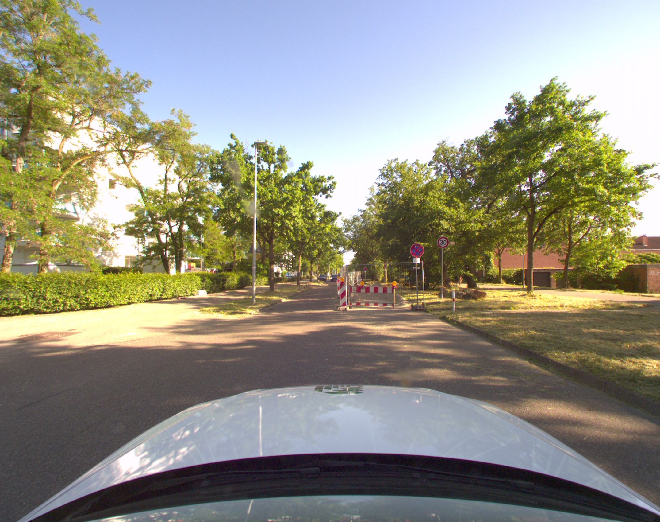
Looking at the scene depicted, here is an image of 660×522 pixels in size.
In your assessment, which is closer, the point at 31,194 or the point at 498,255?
the point at 31,194

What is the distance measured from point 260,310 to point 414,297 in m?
8.78

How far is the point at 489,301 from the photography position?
13929mm

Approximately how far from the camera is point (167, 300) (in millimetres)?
17198

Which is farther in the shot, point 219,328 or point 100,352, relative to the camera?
point 219,328

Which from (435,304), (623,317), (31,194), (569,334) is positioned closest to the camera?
(569,334)

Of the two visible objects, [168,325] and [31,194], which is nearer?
[168,325]

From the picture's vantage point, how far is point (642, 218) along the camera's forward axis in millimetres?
19681

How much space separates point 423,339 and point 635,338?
4.04 m

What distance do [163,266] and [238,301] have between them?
14.5 metres

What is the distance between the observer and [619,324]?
7242 mm

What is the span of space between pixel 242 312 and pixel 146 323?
3.67 meters

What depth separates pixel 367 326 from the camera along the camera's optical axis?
8.66m

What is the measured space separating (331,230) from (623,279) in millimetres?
26472

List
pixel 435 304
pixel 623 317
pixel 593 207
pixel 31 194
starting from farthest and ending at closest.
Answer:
1. pixel 593 207
2. pixel 31 194
3. pixel 435 304
4. pixel 623 317

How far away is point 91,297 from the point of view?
1255 cm

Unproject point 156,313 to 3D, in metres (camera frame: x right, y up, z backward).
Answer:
(-7.19, -2.15, -12.37)

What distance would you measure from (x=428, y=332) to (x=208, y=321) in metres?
7.54

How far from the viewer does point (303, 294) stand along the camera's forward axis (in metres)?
24.2

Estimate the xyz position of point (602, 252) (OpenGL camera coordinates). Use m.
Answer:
(21.57, 0.60, -23.24)

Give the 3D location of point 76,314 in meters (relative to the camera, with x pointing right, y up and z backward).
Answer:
(-9.89, -2.09, -11.71)

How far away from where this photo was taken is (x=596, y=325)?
7.29m

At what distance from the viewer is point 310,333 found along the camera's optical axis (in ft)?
26.0
